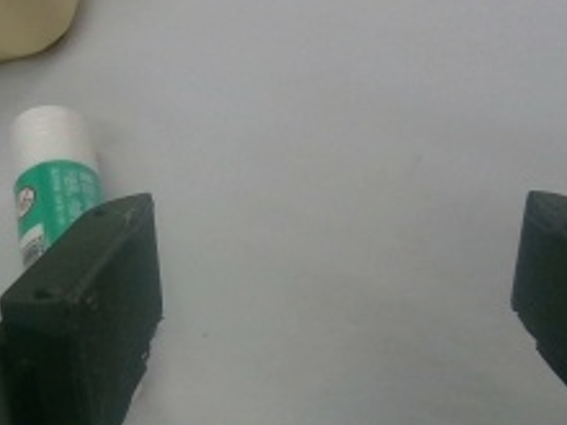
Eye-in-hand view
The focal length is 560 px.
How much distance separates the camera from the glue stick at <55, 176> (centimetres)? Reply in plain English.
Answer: Along the camera's viewing axis, the glue stick at <55, 176> is 16.2 centimetres out.
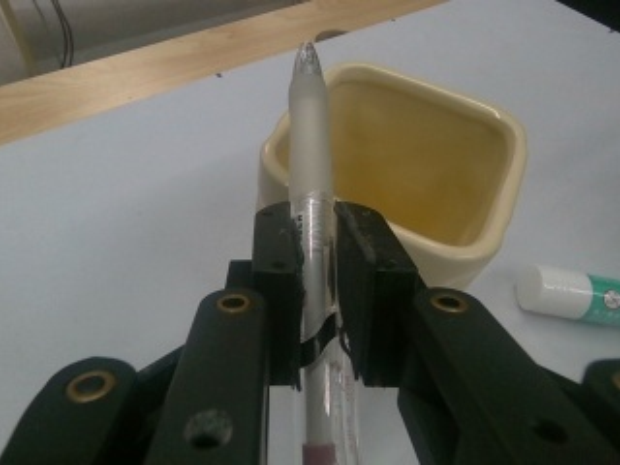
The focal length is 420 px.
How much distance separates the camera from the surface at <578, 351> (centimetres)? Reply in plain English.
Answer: Along the camera's viewing axis, the surface at <578, 351> is 23.7 centimetres out.
